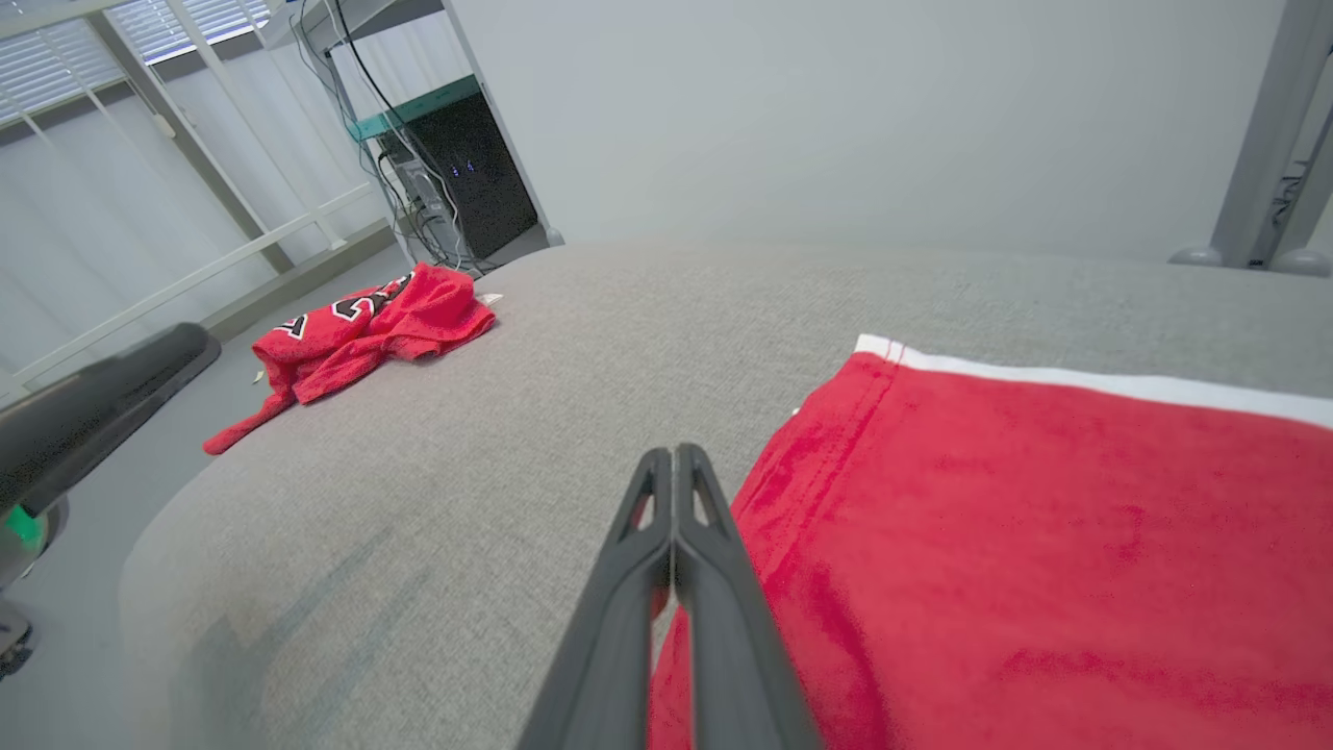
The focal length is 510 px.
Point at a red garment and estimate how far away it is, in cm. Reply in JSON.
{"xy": [409, 319], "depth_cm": 38.4}
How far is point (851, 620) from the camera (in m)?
0.113
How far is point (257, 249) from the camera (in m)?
2.007
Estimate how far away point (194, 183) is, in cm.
182.5
